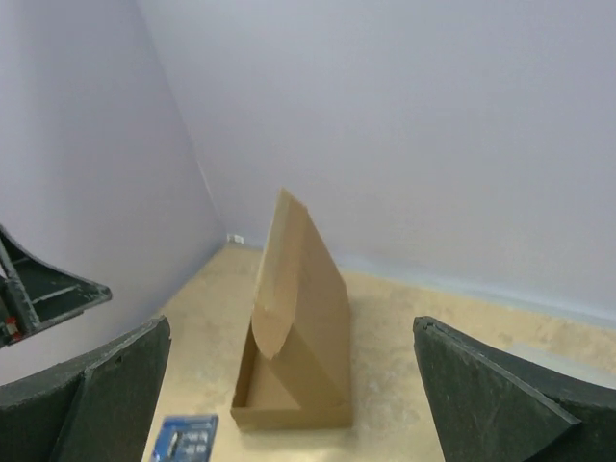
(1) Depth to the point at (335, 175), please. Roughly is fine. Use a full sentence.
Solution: Judging by eye, the point at (335, 175) is 33 inches from the camera.
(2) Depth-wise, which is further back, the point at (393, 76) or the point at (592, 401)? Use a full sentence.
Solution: Given the point at (393, 76) and the point at (592, 401), the farther one from the lens is the point at (393, 76).
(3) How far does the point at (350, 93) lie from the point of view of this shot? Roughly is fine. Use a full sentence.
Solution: The point at (350, 93) has a depth from the camera of 28 inches.
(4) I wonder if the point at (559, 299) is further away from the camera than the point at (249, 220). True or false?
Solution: False.
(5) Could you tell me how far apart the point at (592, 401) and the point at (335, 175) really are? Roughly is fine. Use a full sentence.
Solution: The direct distance between the point at (592, 401) and the point at (335, 175) works out to 31 inches.
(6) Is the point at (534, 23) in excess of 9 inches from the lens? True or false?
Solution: True.
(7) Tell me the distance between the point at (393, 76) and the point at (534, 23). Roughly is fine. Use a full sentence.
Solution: The straight-line distance between the point at (393, 76) and the point at (534, 23) is 8 inches.
